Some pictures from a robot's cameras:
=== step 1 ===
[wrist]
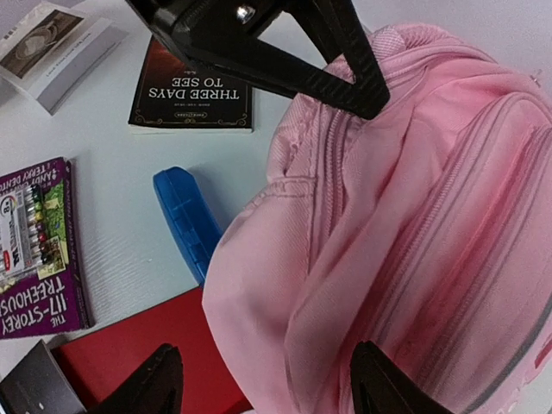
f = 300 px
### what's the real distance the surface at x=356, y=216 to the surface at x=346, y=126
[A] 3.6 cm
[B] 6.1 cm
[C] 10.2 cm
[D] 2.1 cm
A

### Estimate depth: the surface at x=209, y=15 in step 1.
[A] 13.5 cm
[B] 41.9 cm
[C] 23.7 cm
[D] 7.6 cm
D

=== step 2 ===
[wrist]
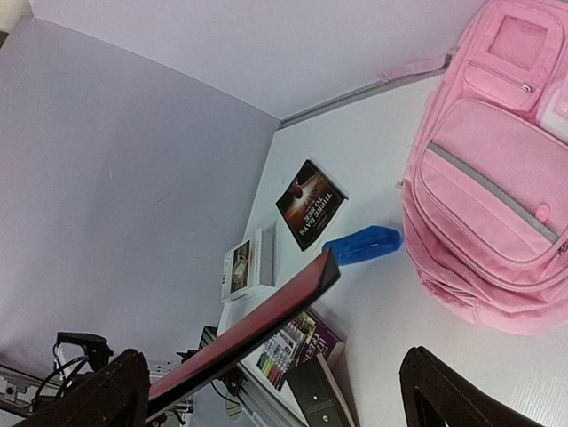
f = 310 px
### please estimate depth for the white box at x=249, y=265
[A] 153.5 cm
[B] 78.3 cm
B

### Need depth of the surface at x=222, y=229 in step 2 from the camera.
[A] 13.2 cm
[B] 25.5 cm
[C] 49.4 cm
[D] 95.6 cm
D

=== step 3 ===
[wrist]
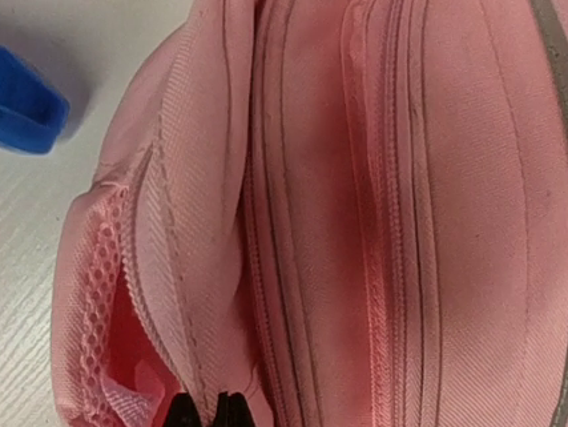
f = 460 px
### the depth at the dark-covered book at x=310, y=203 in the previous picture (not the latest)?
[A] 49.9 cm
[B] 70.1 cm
B

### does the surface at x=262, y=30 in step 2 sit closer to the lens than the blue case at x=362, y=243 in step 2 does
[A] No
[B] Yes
A

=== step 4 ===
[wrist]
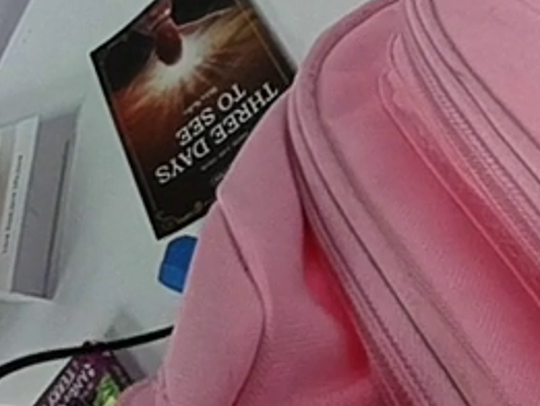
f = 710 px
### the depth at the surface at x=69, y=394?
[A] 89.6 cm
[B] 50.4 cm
B

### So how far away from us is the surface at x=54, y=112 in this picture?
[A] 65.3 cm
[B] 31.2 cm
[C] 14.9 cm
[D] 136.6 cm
A

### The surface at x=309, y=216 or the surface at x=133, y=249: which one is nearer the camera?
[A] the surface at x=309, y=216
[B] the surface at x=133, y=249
A

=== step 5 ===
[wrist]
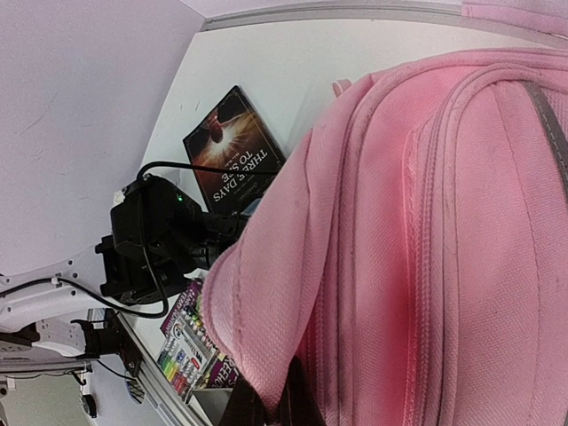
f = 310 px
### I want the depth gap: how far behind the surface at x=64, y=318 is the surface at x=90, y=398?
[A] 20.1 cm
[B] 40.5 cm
A

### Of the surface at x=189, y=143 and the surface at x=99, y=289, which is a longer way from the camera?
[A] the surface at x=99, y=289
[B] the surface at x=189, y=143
B

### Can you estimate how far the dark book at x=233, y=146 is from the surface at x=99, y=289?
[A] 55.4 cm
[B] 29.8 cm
B

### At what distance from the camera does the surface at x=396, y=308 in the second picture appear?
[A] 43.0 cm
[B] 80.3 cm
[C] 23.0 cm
A

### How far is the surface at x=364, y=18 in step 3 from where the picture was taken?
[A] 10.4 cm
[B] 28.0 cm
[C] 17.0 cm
C

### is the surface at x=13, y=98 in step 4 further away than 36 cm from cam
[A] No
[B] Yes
B

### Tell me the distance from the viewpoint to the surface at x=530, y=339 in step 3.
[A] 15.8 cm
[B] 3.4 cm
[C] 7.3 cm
A

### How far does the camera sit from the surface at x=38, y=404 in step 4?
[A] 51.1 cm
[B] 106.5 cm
A

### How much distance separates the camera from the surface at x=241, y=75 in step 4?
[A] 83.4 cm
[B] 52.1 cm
B

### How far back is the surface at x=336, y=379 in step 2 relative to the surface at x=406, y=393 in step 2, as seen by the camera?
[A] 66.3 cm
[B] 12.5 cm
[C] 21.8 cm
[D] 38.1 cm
D

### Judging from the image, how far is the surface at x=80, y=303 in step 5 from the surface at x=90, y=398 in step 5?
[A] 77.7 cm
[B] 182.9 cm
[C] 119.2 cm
A

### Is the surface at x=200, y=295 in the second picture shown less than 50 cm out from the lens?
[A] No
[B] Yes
A

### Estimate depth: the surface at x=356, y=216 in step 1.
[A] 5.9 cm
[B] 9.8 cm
B

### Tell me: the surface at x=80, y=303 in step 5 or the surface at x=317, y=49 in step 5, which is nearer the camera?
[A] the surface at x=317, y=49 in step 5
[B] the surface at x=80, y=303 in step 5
B

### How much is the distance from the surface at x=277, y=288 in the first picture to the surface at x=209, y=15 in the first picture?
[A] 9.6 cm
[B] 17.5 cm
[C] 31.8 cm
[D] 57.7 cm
A

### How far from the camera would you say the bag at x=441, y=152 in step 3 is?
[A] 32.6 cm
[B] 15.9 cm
B

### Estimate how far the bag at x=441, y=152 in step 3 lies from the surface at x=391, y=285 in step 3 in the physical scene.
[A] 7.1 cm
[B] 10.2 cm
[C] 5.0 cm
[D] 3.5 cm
C

